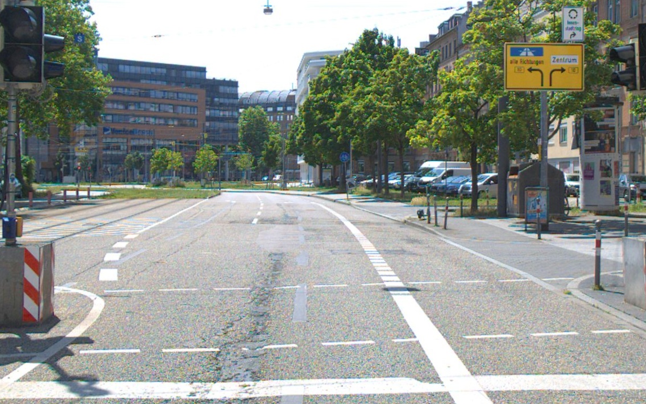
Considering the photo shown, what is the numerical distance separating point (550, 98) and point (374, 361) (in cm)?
2244

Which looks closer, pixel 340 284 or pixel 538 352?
pixel 538 352

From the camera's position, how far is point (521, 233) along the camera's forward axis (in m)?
24.6

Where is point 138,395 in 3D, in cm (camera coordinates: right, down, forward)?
(-130, 129, 655)

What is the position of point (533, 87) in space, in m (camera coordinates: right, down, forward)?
(5.79, -3.01, 25.06)

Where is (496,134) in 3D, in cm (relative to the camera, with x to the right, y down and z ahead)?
(652, -243, 3436)

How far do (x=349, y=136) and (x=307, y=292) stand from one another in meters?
59.4

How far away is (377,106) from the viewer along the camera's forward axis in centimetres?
5406

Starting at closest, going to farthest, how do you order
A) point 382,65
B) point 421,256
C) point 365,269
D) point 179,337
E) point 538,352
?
point 538,352, point 179,337, point 365,269, point 421,256, point 382,65

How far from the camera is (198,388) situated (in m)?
6.96

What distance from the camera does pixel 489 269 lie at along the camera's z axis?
15.1m

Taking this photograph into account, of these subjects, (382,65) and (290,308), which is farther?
(382,65)

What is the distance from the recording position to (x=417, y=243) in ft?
70.9

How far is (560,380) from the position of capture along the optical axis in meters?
7.01

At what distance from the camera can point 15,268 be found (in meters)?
9.20

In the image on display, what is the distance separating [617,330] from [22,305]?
5.91 metres

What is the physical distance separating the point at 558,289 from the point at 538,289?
26cm

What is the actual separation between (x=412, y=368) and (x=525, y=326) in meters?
2.55

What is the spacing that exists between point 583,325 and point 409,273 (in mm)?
5012

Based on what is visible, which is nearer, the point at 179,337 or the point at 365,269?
the point at 179,337

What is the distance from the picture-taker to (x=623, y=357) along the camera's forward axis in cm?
789

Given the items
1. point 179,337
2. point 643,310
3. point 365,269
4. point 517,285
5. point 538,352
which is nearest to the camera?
point 538,352

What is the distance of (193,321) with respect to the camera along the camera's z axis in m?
9.83
